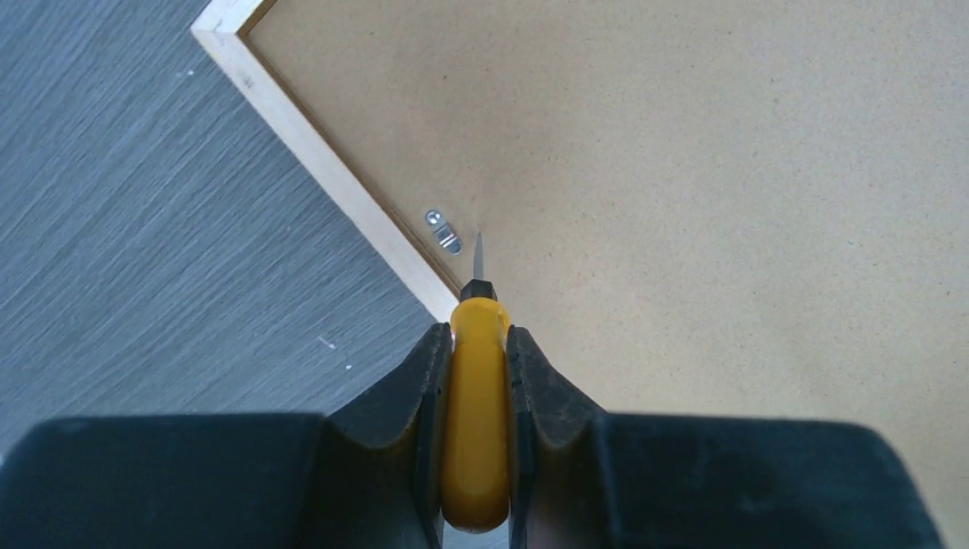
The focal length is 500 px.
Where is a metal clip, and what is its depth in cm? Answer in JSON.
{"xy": [449, 240], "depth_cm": 22.7}
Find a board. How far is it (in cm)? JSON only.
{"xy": [697, 154], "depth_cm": 20.6}
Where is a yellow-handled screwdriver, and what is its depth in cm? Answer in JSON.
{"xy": [475, 428], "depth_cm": 10.5}
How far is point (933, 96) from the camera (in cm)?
19.0
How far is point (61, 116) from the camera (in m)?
0.242
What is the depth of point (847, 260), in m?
0.213
